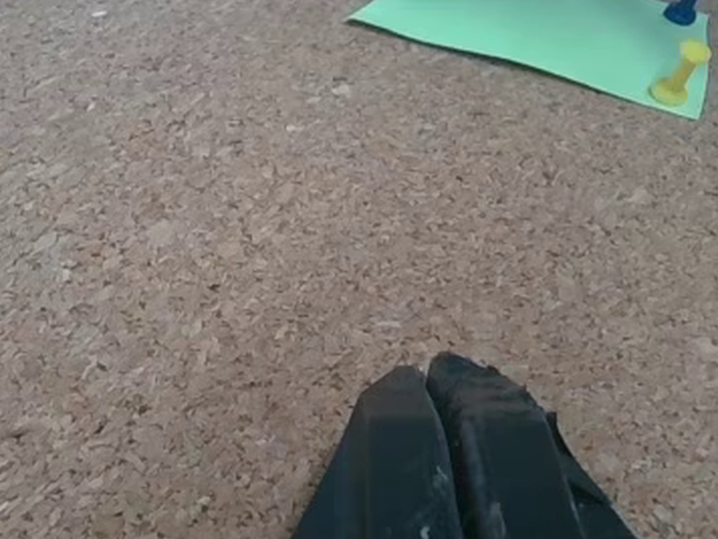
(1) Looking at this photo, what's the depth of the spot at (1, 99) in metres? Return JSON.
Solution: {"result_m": 0.148}
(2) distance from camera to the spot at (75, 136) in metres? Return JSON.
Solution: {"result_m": 0.142}
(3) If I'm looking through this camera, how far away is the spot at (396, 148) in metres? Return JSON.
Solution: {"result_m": 0.148}
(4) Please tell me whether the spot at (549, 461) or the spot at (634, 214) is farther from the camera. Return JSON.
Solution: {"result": "spot at (634, 214)"}
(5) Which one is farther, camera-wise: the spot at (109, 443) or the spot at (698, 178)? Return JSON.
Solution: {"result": "spot at (698, 178)"}
